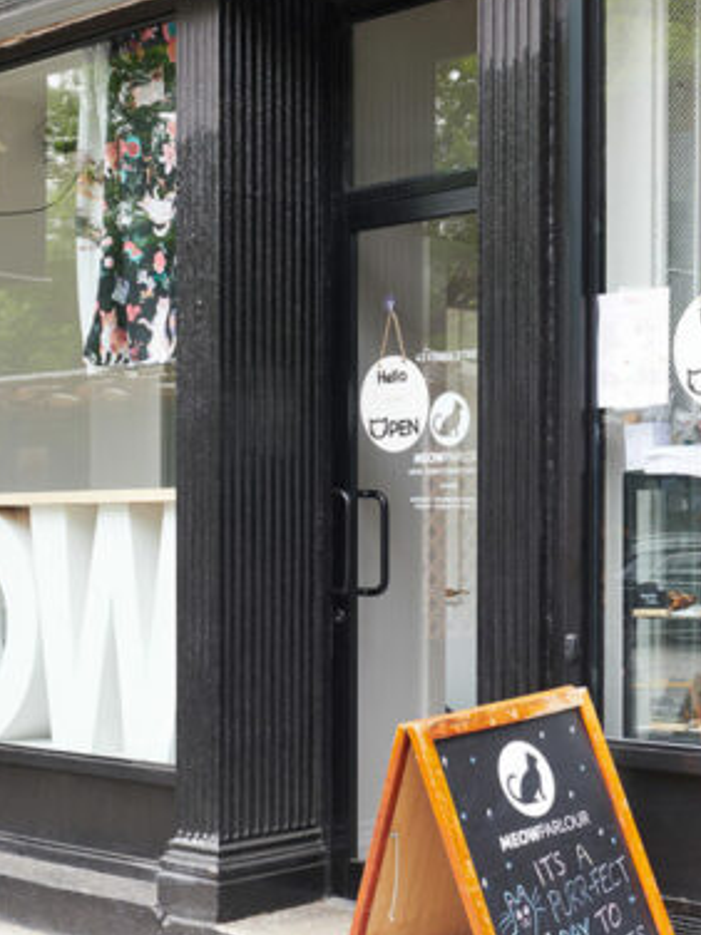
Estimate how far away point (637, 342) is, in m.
4.445
